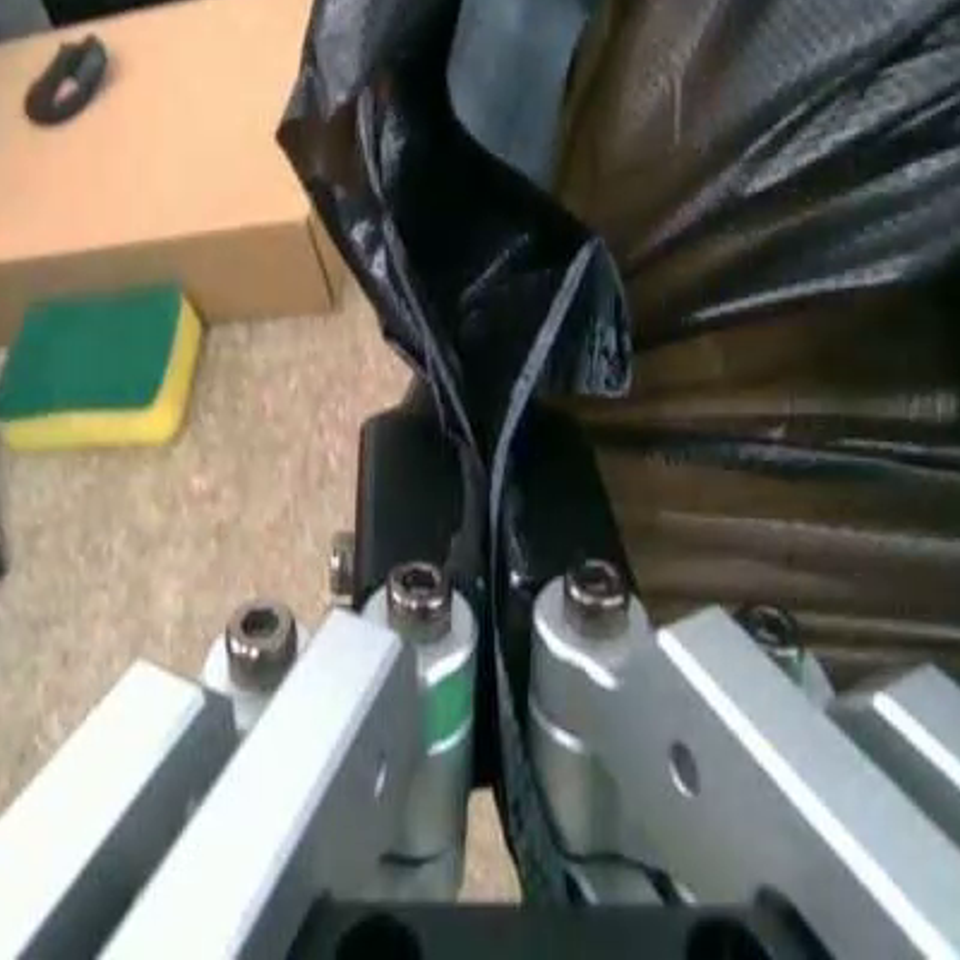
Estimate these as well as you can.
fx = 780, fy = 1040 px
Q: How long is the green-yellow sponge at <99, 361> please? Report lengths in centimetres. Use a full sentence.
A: Lengthwise, the green-yellow sponge at <99, 361> comes in at around 11.7 cm.
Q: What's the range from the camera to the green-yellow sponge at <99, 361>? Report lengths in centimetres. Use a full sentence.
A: The distance from the camera to the green-yellow sponge at <99, 361> is 43.3 cm.
